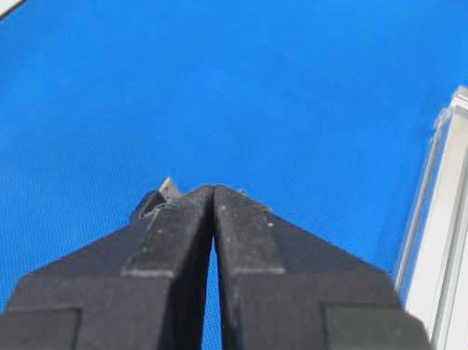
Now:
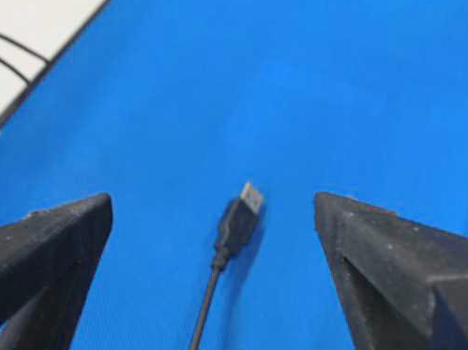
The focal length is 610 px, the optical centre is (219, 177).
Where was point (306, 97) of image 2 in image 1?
[237, 104]
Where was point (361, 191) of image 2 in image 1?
[281, 200]
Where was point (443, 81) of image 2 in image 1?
[371, 108]
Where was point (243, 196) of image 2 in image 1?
[161, 189]
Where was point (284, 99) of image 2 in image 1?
[216, 103]
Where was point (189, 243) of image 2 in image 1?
[99, 230]
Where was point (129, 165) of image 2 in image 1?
[48, 145]
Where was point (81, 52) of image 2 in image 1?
[13, 30]
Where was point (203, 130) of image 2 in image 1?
[129, 121]
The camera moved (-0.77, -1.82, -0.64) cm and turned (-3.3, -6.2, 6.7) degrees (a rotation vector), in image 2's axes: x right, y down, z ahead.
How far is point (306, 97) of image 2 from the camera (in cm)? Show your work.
Same point in image 1: (237, 104)
Lens distortion: small
With the camera's turn undone = (237, 104) rotated by (3.3, 6.2, -6.7) degrees = (293, 62)
Parallax in y = 62 - 97 = -35 px
Pixels from centre = 62 - 177 = -115 px
Depth = (focal length * move down - pixels from centre * move ahead) / parallax = (610 * (-1.82) - (-115) * (-0.64)) / (-35) = (-1110.2 - 73.6) / (-35) = -1183.8 / (-35) = 33.8 cm
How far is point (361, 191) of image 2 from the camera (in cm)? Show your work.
Same point in image 1: (281, 200)
Lens distortion: small
With the camera's turn undone = (281, 200) rotated by (3.3, 6.2, -6.7) degrees = (349, 154)
Parallax in y = 154 - 191 = -37 px
Pixels from centre = 154 - 177 = -23 px
Depth = (focal length * move down - pixels from centre * move ahead) / parallax = (610 * (-1.82) - (-23) * (-0.64)) / (-37) = (-1110.2 - 14.72) / (-37) = -1124.92 / (-37) = 30.4 cm
